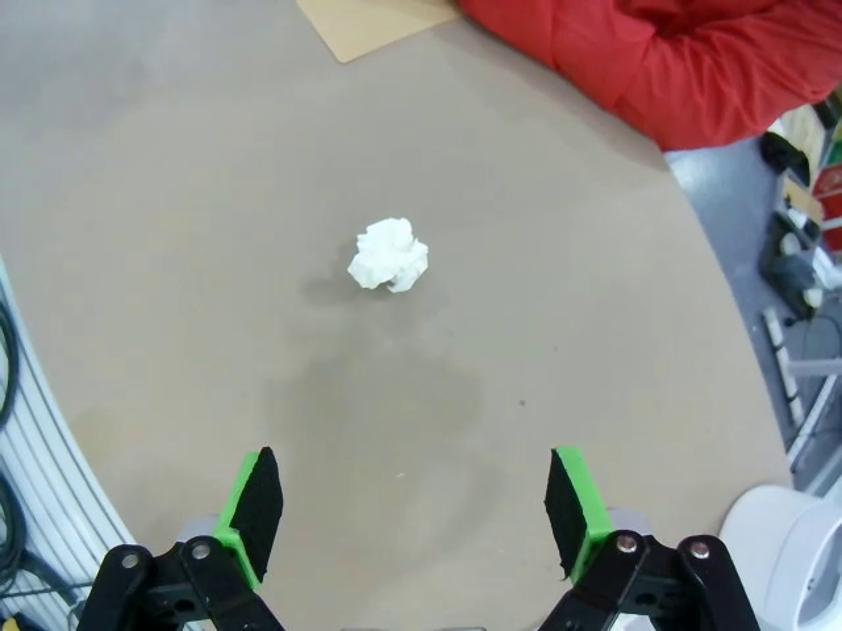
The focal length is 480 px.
Please work out how wide the paper located at (390, 257) is.
Answer:
50 millimetres
I want to know how far the paper located at (390, 257) is from the camera.
Answer:
330 millimetres
